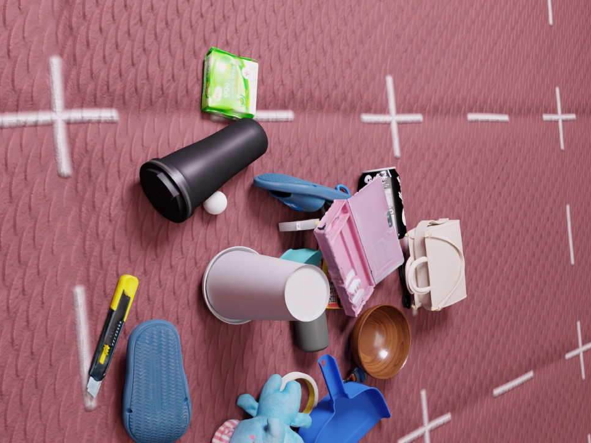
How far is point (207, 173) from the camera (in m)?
0.86
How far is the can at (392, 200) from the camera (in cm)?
115.7
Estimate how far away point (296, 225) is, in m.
1.03
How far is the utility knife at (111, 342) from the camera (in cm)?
85.0
